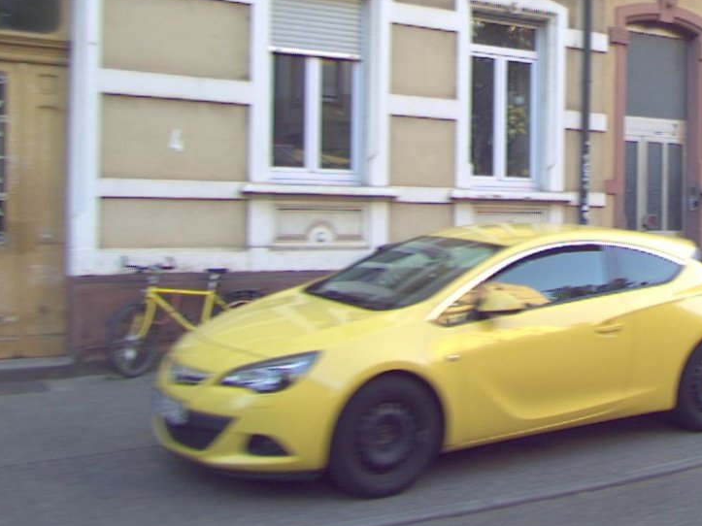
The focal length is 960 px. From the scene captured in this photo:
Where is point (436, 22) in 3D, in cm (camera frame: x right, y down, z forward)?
(96, -258, 1062)

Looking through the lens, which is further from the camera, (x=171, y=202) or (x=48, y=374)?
(x=171, y=202)

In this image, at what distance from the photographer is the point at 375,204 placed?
10.5 metres

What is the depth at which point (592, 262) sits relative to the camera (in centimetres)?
626

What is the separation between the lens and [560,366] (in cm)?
610

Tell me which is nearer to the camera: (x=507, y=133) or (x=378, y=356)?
(x=378, y=356)

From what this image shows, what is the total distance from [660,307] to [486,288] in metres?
1.53

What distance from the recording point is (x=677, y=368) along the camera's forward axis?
6488 millimetres

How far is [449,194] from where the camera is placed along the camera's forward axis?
10800 mm

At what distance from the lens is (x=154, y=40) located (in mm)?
9486

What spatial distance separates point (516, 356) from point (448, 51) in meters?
5.62

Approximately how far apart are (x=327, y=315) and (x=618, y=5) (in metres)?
7.80

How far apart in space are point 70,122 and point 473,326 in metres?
5.01

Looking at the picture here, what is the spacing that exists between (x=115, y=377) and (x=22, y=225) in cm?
170

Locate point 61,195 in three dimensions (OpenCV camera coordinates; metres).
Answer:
(-2.56, -0.61, 9.46)

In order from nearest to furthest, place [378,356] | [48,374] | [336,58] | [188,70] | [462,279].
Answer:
[378,356] < [462,279] < [48,374] < [188,70] < [336,58]

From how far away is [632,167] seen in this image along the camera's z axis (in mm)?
12218

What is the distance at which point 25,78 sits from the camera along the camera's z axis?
934cm

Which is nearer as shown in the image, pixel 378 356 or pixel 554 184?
pixel 378 356

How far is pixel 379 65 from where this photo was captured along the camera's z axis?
1035 centimetres

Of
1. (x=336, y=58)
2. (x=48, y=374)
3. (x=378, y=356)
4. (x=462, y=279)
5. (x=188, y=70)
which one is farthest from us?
(x=336, y=58)

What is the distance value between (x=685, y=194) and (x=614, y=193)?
4.79 ft

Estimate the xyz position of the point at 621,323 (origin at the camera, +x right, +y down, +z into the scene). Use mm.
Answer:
(1820, 400, 6259)
